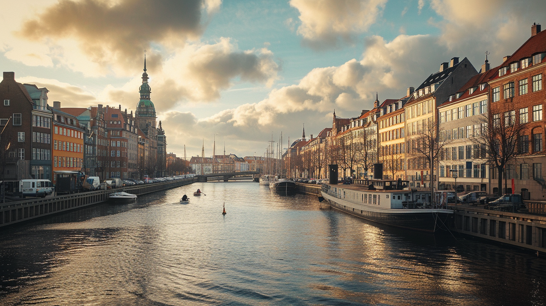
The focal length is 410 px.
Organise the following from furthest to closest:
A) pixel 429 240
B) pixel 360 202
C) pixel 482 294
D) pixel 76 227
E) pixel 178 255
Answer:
pixel 360 202 > pixel 76 227 > pixel 429 240 > pixel 178 255 > pixel 482 294

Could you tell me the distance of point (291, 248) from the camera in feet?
123

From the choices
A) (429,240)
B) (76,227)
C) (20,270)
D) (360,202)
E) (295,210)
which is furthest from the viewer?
(295,210)

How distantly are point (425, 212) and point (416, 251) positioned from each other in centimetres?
870

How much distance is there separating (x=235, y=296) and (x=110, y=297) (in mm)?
7259

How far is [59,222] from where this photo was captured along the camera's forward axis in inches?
2064

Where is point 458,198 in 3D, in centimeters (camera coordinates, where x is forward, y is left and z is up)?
(5444, -2458, -605)

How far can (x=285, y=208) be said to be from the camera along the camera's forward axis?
2975 inches

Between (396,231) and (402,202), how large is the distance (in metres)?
3.76

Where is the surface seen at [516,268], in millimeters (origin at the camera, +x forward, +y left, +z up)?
(28891, -17141, -8154)

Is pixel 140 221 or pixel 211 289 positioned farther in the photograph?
pixel 140 221

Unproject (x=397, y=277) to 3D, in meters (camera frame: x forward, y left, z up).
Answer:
(27.58, -8.39, -8.39)

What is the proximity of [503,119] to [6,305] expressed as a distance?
5636 centimetres

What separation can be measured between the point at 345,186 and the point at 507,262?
40788 mm

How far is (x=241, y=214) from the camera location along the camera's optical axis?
214 ft

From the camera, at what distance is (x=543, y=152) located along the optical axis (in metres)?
54.7

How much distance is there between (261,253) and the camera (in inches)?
1394

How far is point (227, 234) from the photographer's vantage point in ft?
149

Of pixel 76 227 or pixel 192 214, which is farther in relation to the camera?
pixel 192 214

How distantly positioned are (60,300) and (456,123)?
7244cm

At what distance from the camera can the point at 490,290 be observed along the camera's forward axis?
24688 millimetres

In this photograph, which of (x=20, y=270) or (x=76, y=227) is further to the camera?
(x=76, y=227)

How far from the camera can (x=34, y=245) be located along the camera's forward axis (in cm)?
3744
